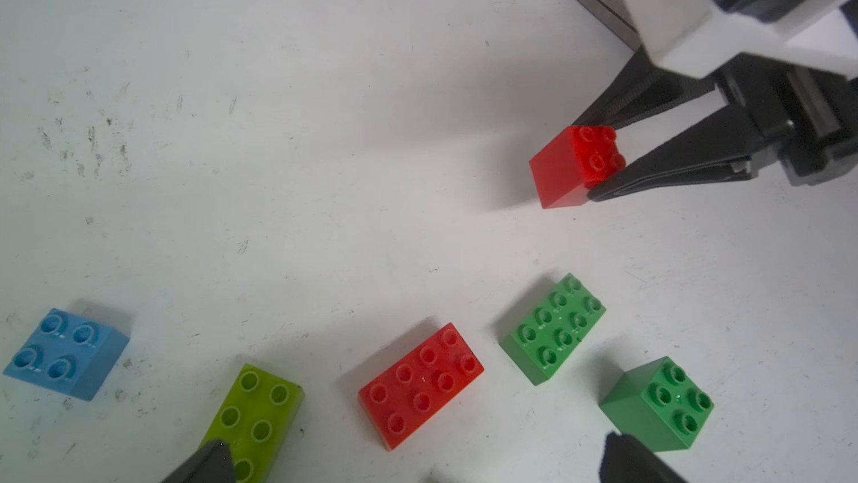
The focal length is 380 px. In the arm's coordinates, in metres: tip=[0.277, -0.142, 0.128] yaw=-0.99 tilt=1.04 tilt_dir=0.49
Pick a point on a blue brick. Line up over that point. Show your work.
Blue brick: pixel (72, 351)
Going straight down, the gripper lands at: (386, 478)
Gap right in the image ≈ -0.154 m
Gap up in the image ≈ 0.048 m
Image right, in the arm's axes = (cos(yaw), sin(yaw)) = (cos(-0.99), sin(-0.99)) = (0.549, -0.836)
Image up, in the arm's axes = (-sin(yaw), cos(yaw)) = (0.836, 0.549)
Move = gap right × image right + gap up × image up = -0.154 × (0.549, -0.836) + 0.048 × (0.836, 0.549) = (-0.044, 0.155) m
Target = tip + move = (0.277, -0.142) + (-0.044, 0.155) = (0.233, 0.013) m
Length of the move = √((-0.044)² + 0.155²) = 0.161 m
Lined up before the move (within 0.02 m)? 0.161 ≥ 0.02, so no
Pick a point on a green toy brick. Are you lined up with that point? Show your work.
Green toy brick: pixel (558, 325)
Going straight down, the gripper lands at: (386, 478)
Gap right in the image ≈ 0.099 m
Gap up in the image ≈ 0.075 m
Image right, in the arm's axes = (cos(yaw), sin(yaw)) = (cos(-0.99), sin(-0.99)) = (0.549, -0.836)
Image up, in the arm's axes = (-sin(yaw), cos(yaw)) = (0.836, 0.549)
Move = gap right × image right + gap up × image up = 0.099 × (0.549, -0.836) + 0.075 × (0.836, 0.549) = (0.117, -0.042) m
Target = tip + move = (0.277, -0.142) + (0.117, -0.042) = (0.394, -0.184) m
Length of the move = √(0.117² + (-0.042)²) = 0.124 m
Lined up (within 0.02 m)? 0.124 ≥ 0.02, so no
